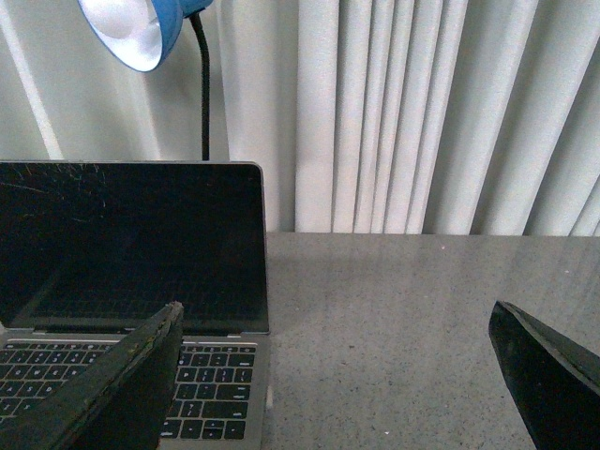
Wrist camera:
Should the camera pan right to bring the blue-shaded lamp at 141,30 to the centre of the shot?

No

Treating the image as a 2D array with row 0 at the bottom, is the laptop at 107,241 in a lower-numbered row than the blue-shaded lamp at 141,30?

Yes

If the laptop at 107,241 were reflected across the gripper in the camera view, which side of the gripper would it end up on, right or left?

Right

Which answer, right or left, is the true side of the gripper where the blue-shaded lamp at 141,30 sits in the camera view?

Left

Taking max over x of the image's centre point and the laptop at 107,241, which would be picked, the centre or the object?

The centre

